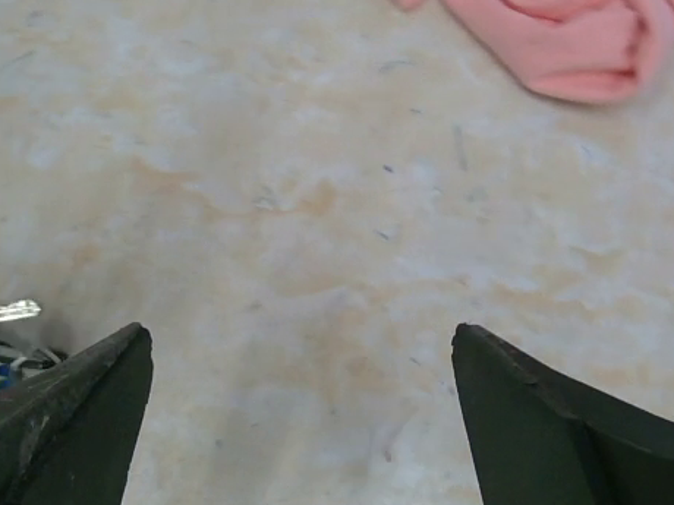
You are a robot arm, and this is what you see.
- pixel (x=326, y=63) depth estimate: 296 mm
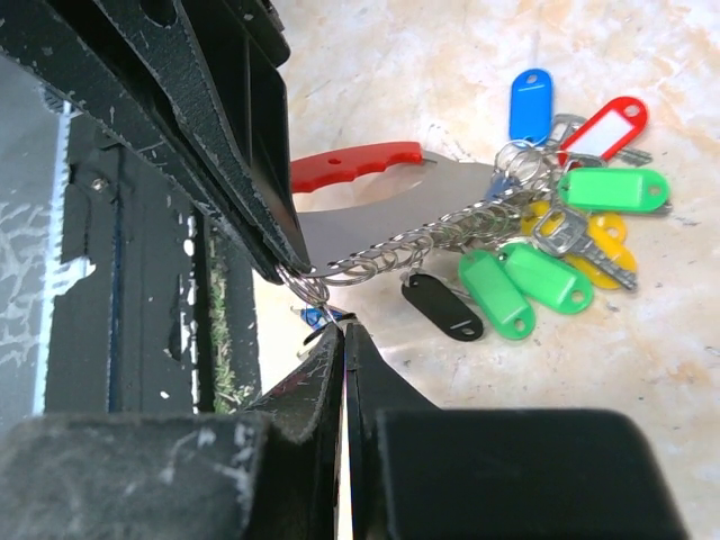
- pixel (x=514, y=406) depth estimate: 207 mm
